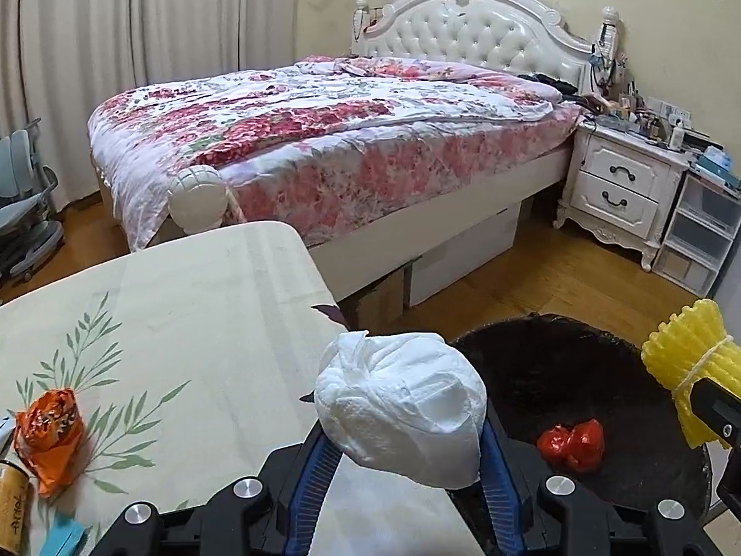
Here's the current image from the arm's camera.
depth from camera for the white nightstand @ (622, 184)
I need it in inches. 56.9 in
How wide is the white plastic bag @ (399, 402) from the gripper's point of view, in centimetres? 4.7 cm
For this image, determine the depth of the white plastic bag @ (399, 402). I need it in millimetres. 97 mm
